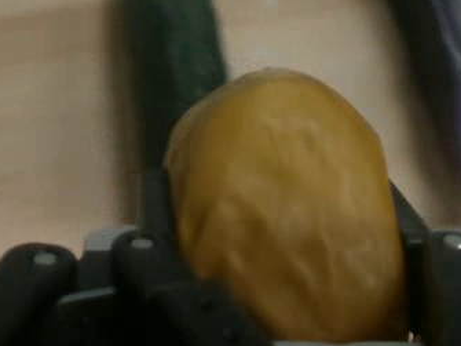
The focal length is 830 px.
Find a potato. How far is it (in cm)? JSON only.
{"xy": [288, 203], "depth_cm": 14.2}
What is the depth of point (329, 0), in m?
0.360
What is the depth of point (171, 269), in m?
0.128
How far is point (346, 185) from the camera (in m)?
0.145
